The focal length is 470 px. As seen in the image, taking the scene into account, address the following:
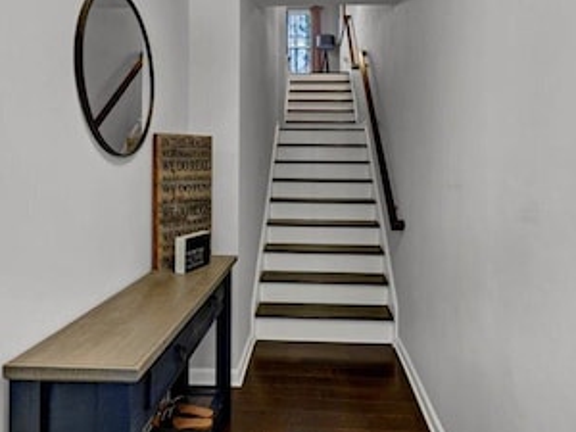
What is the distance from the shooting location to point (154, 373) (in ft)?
4.32

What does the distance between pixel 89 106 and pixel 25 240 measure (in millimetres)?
489

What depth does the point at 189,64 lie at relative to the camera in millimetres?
2592

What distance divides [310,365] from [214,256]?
0.95 m

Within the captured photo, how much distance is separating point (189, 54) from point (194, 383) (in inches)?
72.4

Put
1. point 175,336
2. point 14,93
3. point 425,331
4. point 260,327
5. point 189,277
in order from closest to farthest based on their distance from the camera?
point 14,93, point 175,336, point 189,277, point 425,331, point 260,327

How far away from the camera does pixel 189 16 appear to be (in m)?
2.57

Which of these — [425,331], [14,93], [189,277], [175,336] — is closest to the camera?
[14,93]

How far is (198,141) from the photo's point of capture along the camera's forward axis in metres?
2.45

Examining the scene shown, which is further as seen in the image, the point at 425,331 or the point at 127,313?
the point at 425,331

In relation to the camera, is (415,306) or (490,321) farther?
(415,306)

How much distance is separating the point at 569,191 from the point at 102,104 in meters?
1.41

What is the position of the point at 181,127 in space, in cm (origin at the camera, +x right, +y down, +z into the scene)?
(-58, -50, 254)

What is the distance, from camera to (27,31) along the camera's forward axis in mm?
1121

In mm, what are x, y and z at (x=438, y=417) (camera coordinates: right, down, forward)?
(685, 883, 2215)

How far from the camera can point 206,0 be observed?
8.35 feet

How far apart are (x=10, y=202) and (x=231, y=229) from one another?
1.65 metres

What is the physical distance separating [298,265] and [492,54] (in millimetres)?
2473

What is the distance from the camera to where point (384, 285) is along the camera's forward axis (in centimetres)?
351

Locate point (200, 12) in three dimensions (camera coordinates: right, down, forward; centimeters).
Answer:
(-50, -118, 256)

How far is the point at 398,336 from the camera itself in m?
3.19

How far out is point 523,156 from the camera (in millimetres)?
1272

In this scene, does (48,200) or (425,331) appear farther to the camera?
(425,331)
